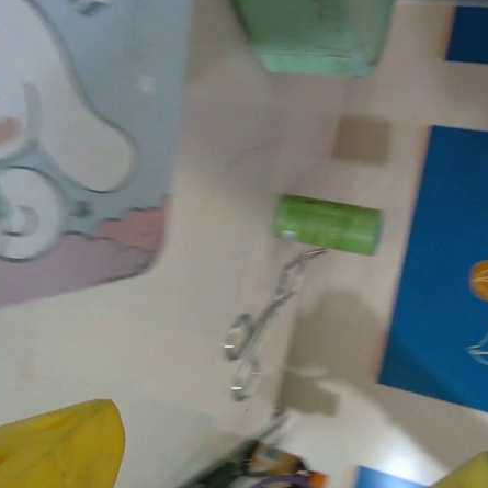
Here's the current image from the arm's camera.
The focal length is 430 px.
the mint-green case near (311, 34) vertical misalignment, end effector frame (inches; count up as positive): 3.3
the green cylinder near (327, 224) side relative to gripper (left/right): right
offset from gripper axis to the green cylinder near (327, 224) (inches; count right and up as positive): [0.7, -3.4]
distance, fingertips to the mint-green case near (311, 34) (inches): 11.2
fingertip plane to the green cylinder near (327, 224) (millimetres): 343
